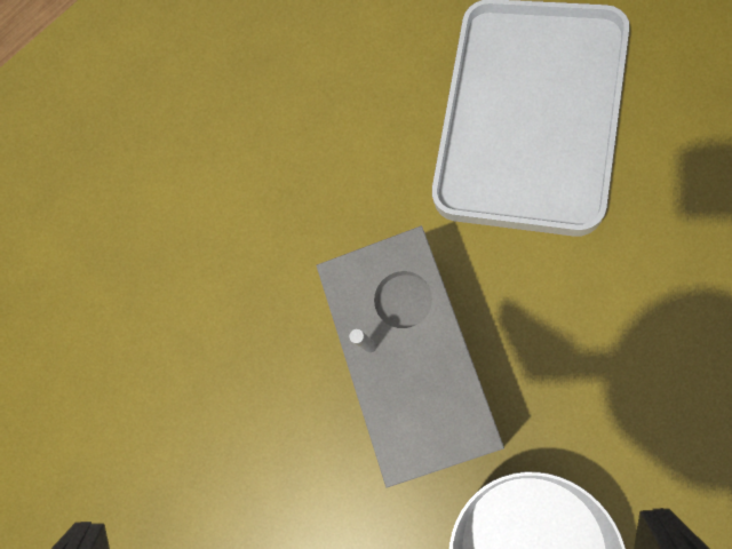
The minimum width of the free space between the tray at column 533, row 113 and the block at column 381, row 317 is 0.024 m.
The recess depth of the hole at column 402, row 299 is 0.009 m.
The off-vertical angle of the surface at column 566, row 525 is 90 degrees.
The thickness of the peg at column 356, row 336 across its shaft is 0.007 m.
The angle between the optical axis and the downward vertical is 18 degrees.
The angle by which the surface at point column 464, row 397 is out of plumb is 90 degrees.
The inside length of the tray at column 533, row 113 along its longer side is 0.139 m.
